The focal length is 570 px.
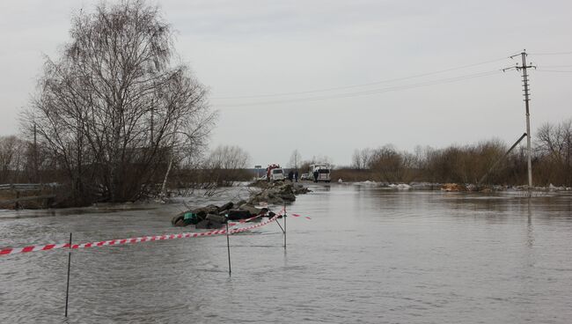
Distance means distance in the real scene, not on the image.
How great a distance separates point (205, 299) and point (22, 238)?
472 inches

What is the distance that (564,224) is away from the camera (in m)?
20.8

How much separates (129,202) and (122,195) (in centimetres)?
80

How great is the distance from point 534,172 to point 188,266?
5669cm

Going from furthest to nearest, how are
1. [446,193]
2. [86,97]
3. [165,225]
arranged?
[446,193] > [86,97] > [165,225]

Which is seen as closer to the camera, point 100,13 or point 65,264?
point 65,264

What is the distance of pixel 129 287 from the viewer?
10.1 m

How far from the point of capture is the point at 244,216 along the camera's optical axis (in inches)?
958

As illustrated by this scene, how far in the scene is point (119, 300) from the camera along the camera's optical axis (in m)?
9.07

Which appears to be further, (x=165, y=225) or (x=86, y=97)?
(x=86, y=97)

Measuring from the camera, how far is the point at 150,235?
18.6 meters

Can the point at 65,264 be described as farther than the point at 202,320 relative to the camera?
Yes

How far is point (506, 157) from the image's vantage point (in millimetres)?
63438

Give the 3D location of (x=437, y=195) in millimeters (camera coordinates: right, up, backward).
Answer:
(13181, -2865, -49188)

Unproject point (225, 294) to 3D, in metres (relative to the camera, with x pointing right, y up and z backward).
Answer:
(-0.99, -2.18, -9.32)

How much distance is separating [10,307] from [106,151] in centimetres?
3031

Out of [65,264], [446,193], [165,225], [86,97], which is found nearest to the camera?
[65,264]

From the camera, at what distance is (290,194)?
4503cm

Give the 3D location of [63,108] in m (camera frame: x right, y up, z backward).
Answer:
(-14.05, 3.37, -35.81)

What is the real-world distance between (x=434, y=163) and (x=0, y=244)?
68603 mm

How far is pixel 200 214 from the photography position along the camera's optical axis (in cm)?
2194

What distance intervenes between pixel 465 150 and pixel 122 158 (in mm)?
46352

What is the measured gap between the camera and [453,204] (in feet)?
113
